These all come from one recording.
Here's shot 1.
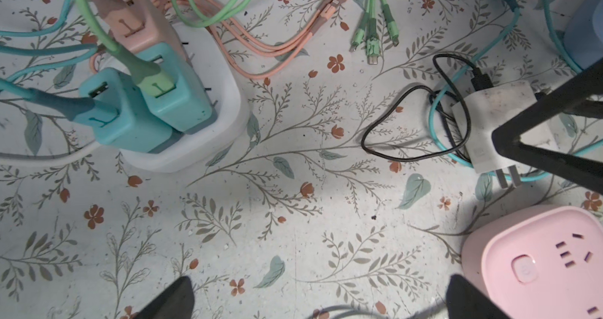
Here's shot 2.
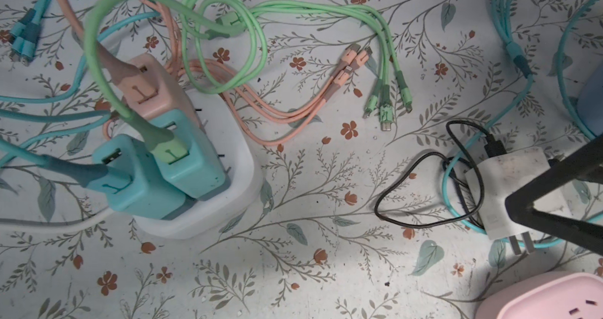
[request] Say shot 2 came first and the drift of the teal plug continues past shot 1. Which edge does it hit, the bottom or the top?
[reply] the top
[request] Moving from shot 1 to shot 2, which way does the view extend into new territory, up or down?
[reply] up
